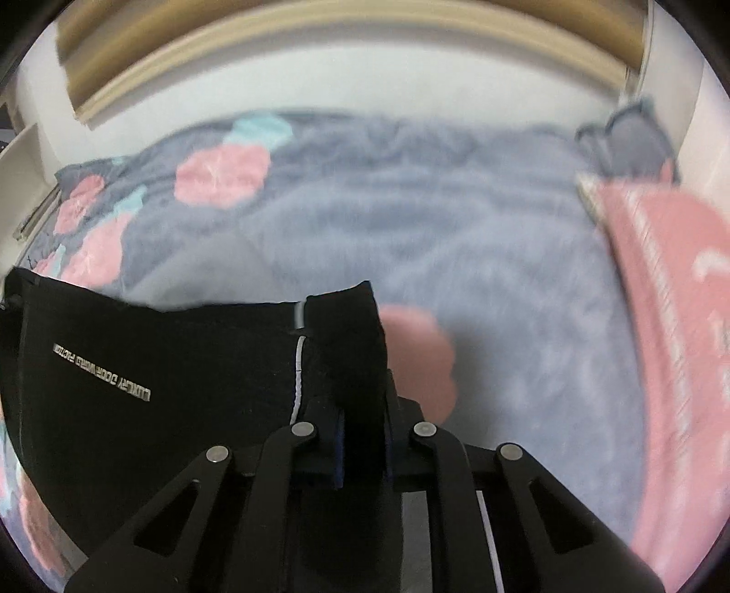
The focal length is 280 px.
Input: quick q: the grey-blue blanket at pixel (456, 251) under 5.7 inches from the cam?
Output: no
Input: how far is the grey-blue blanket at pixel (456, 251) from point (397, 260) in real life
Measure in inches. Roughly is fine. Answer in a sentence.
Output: The grey-blue blanket at pixel (456, 251) lies at a distance from point (397, 260) of about 3 inches.
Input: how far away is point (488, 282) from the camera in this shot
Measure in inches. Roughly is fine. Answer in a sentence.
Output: The camera's distance to point (488, 282) comes out to 12 inches.
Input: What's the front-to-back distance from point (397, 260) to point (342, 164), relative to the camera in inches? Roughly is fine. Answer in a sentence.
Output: Point (342, 164) sits deeper in the scene than point (397, 260), by 3 inches.
